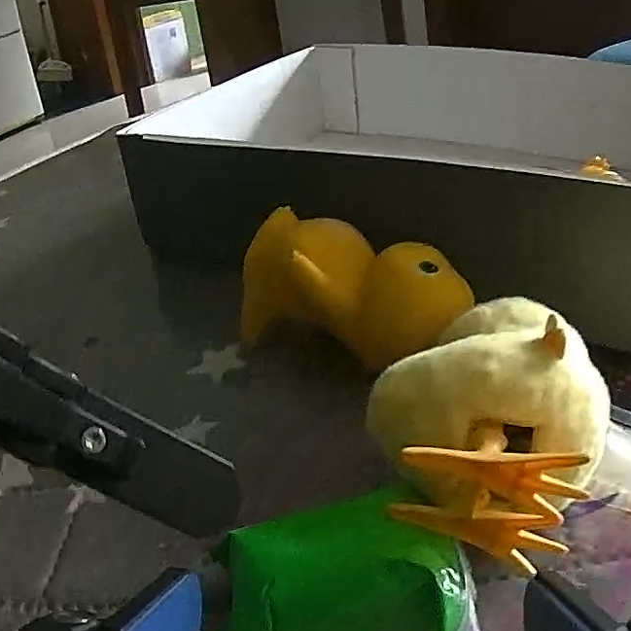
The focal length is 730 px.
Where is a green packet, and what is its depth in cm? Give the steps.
Location: (325, 583)
Edge pixels: (232, 607), (469, 569)
Size in pixels = √((469 − 232)² + (607 − 569)²) = 240 px
Physical size ≈ 5.8 cm
Distance from the camera = focal length × physical size / size in pixels = 730 × 5.8 / 240 = 17.6 cm
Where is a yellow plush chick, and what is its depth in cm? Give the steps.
Location: (504, 403)
Edge pixels: (381, 375), (597, 464)
Size in pixels = √((597 − 381)² + (464 − 375)²) = 234 px
Physical size ≈ 6.2 cm
Distance from the camera = focal length × physical size / size in pixels = 730 × 6.2 / 234 = 19.3 cm
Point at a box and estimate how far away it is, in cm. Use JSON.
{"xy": [206, 162], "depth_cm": 32.4}
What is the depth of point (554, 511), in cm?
17.8
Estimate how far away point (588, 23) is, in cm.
207.6
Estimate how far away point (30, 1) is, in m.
3.638
